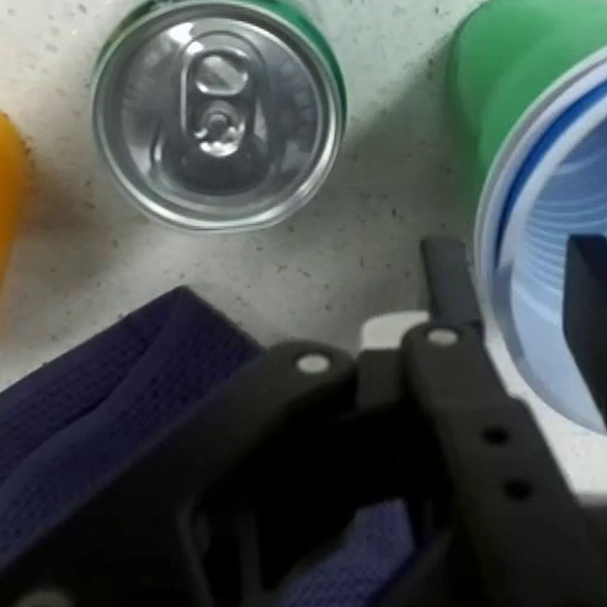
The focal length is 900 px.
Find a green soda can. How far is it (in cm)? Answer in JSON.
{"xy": [218, 104], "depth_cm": 19.3}
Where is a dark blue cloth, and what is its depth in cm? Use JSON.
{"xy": [120, 387], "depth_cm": 31.8}
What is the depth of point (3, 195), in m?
0.258
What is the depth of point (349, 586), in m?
0.360
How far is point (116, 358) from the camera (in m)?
0.326
